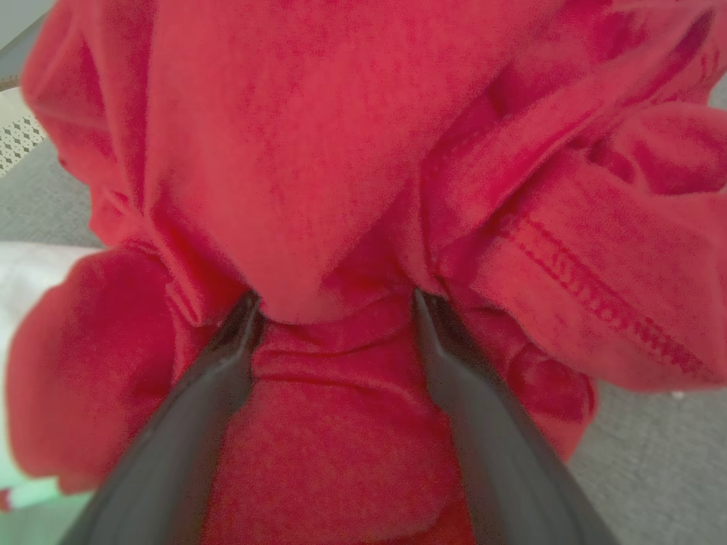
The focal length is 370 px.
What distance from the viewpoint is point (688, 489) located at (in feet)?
0.28

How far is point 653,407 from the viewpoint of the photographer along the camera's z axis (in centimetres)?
9.3

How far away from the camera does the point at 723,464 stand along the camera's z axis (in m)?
0.09

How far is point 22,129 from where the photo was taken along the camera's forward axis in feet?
1.44

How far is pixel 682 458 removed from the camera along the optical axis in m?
0.09

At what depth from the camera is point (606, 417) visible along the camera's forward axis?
0.301ft

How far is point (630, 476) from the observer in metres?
0.09

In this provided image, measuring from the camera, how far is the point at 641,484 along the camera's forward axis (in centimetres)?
8.6
